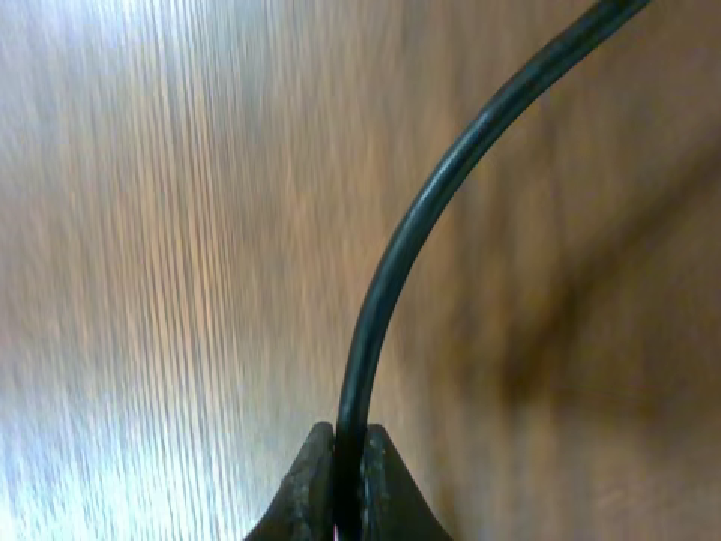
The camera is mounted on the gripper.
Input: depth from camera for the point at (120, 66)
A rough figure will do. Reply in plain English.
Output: Roughly 0.13 m from the viewpoint.
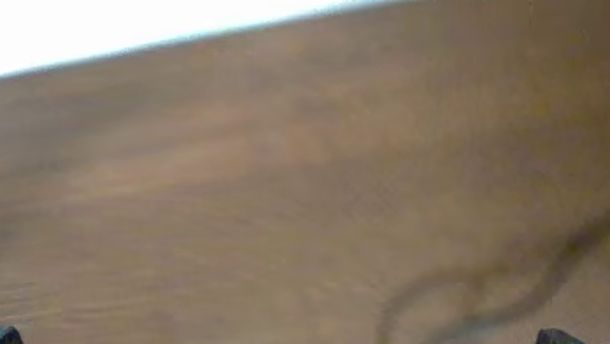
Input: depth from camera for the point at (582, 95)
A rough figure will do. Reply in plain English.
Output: Roughly 0.46 m from the viewpoint.
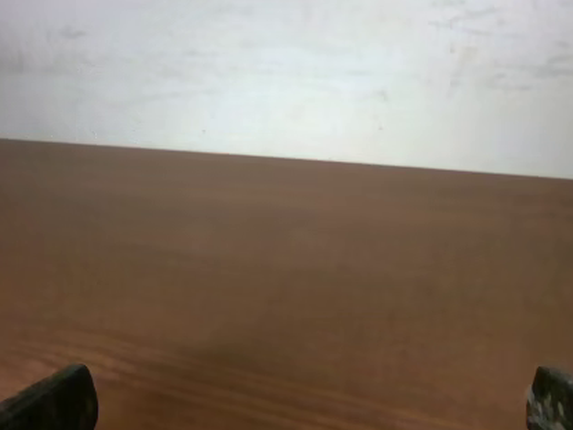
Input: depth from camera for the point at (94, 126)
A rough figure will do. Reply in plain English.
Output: Roughly 0.75 m from the viewpoint.
